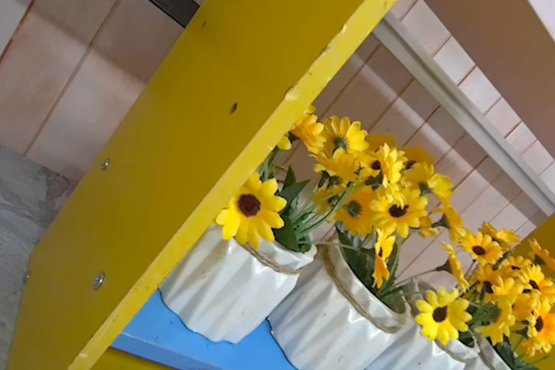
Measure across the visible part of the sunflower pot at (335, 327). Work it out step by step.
Physical size ~ 7.7 cm
Opposite edges: (292, 363), (365, 287)
Size in pixels = sqrt((365 - 292)**2 + (363 - 287)**2) = 105 px
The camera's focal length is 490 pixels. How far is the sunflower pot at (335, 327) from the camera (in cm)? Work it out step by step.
Depth = focal length * physical size / size in pixels = 490 * 7.7 / 105 = 35.9 cm
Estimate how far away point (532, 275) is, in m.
0.404
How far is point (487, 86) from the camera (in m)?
0.683
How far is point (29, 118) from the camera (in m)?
0.543
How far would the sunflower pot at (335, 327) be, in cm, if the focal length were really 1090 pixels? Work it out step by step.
Depth = focal length * physical size / size in pixels = 1090 * 7.7 / 105 = 79.9 cm
